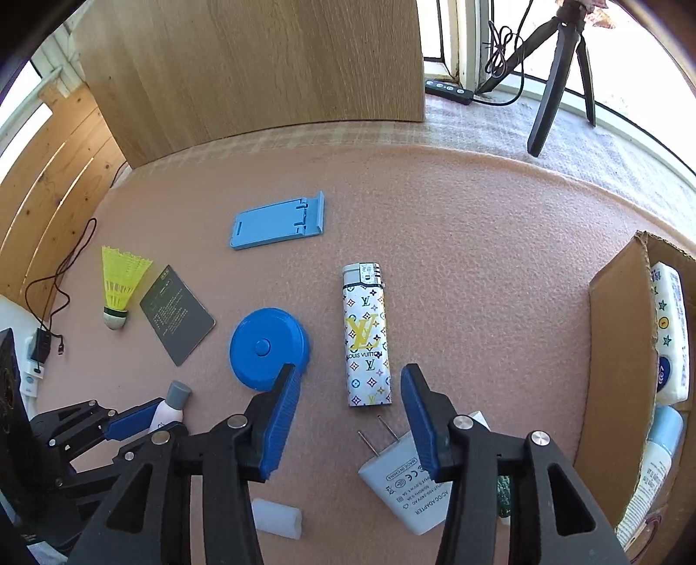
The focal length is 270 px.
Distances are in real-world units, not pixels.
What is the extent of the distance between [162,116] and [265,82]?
0.200 metres

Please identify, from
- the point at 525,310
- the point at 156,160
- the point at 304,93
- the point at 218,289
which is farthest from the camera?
the point at 156,160

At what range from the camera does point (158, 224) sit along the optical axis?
24.7 centimetres

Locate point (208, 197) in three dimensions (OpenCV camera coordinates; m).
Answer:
(-0.148, -0.109, 0.238)

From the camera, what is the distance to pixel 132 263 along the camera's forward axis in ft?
0.609

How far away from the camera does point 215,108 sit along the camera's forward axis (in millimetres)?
248

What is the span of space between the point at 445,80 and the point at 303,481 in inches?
17.45

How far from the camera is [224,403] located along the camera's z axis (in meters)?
0.153

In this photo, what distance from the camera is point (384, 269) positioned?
0.543 feet

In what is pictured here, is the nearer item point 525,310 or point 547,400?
point 547,400

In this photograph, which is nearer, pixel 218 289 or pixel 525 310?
pixel 525 310

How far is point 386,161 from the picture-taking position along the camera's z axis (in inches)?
7.98

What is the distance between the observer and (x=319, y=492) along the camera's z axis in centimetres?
12.3

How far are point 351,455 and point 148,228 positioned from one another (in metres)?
0.324

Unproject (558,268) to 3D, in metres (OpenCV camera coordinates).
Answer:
(0.142, -0.022, 0.140)

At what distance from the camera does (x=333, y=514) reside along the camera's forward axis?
11.6 cm

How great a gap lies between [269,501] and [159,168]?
0.469 metres
